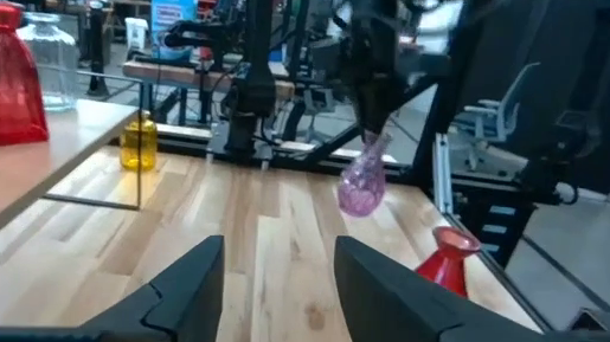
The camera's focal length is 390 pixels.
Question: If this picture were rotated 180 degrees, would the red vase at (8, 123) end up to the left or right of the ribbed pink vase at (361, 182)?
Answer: right

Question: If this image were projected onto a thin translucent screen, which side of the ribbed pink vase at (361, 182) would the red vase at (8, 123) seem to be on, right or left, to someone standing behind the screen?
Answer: right

